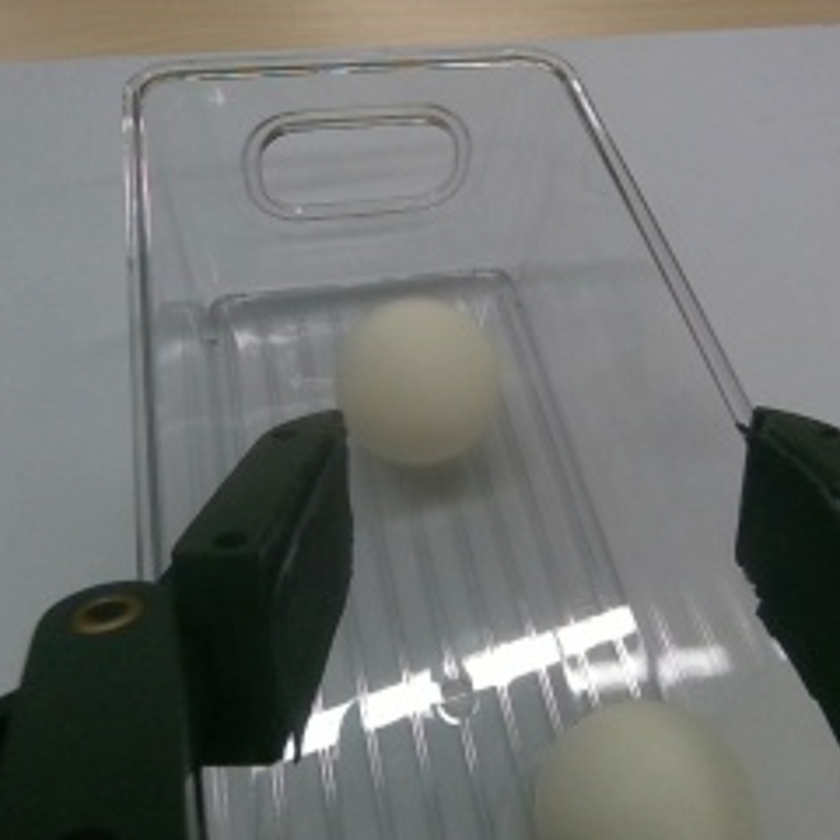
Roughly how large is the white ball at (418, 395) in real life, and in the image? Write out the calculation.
Real span: about 4.0 cm
Edges: (418, 299), (418, 463)
Span in pixels = 463 - 299 = 164 px
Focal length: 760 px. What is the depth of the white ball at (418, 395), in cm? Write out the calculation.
Distance = focal length * real span / span in pixels = 760 * 4.0 / 164 = 18.5 cm
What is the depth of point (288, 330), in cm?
21.6
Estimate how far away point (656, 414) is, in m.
0.215
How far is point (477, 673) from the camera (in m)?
0.173
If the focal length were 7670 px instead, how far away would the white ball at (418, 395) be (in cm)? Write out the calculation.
Distance = focal length * real span / span in pixels = 7670 * 4.0 / 164 = 187.1 cm
